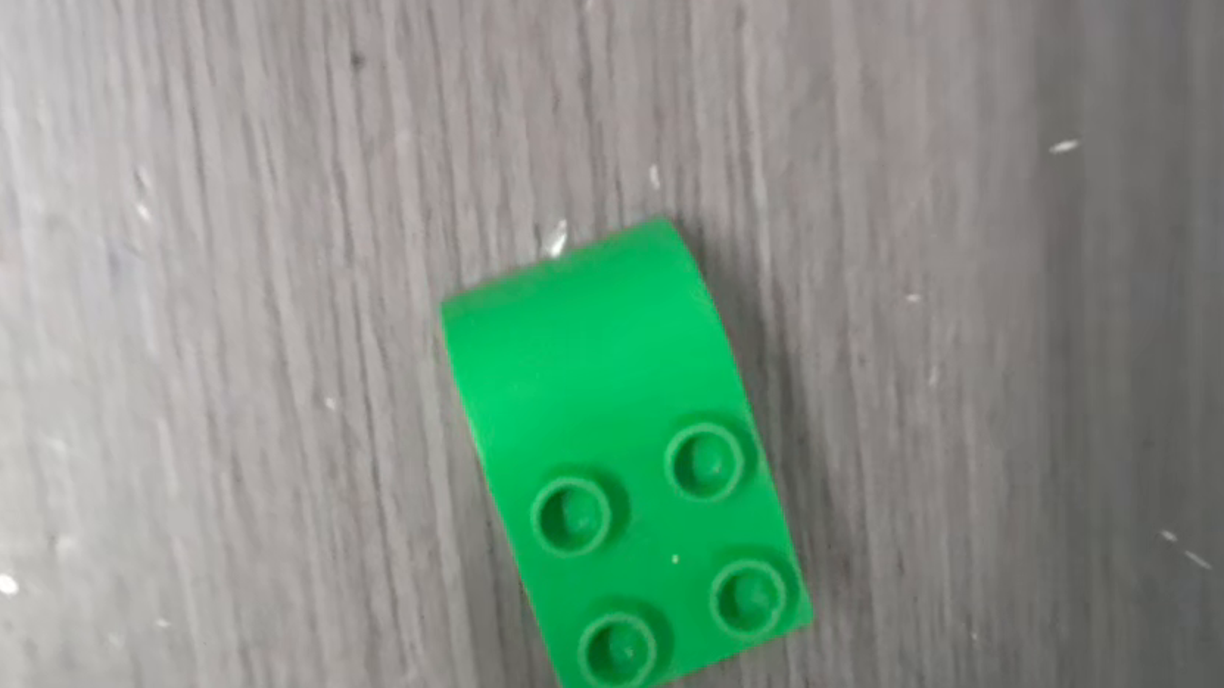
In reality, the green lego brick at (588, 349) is 3.1 cm wide.
